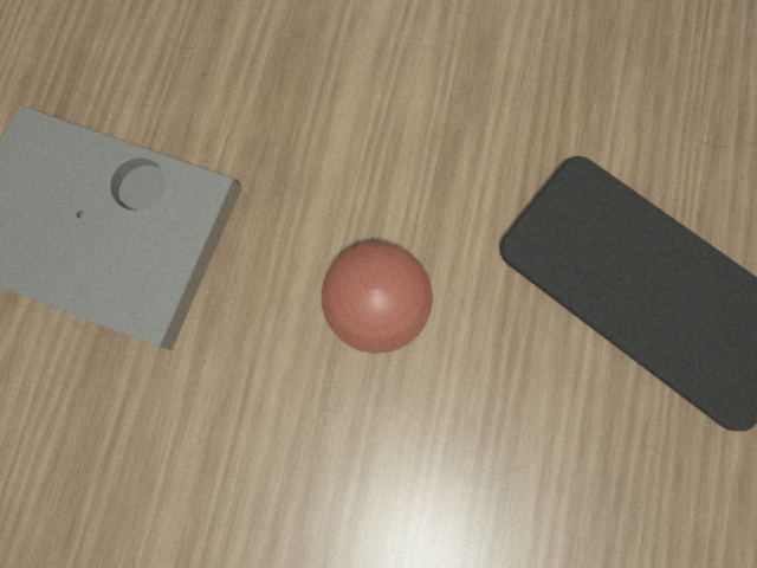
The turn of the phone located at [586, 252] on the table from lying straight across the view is 39 deg.
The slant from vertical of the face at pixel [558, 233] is 90 deg.
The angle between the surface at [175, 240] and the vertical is 90 deg.
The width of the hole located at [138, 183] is 3 cm.
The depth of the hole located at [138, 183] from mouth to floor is 1 cm.
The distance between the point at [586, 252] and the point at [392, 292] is 12 cm.
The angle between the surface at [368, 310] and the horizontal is 24 deg.
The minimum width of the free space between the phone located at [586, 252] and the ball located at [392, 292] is 5 cm.
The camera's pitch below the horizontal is 78 deg.
